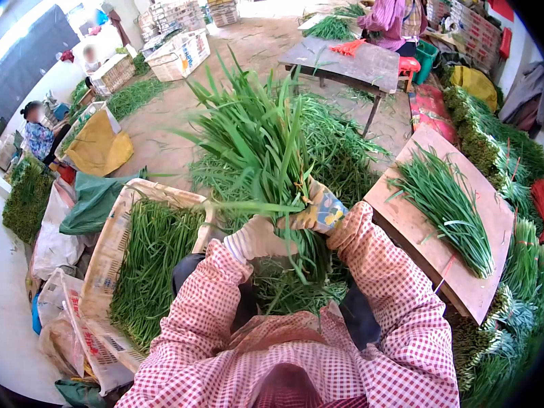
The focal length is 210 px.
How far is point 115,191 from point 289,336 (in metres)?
1.278

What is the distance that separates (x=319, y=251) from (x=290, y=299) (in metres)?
0.439

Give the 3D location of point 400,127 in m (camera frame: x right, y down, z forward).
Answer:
(0.851, -0.490, 1.108)

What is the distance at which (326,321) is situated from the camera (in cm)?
44.9

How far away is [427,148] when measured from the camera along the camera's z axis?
1.859 feet

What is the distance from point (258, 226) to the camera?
0.332 meters

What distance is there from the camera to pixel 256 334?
0.370m

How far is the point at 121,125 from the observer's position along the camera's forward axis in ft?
5.101

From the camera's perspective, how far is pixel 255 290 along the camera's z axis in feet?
2.682

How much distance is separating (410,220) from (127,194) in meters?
1.024

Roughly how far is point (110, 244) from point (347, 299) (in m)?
0.886

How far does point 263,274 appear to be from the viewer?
830mm

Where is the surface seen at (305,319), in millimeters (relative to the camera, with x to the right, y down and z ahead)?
(80, 261, 416)

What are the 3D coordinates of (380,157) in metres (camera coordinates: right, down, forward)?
(0.614, -0.254, 1.039)

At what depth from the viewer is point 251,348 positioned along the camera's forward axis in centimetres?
33.2

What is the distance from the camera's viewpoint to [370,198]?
20.79 inches

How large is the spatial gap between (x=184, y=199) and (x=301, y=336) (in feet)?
1.838

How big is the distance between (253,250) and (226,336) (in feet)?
0.586
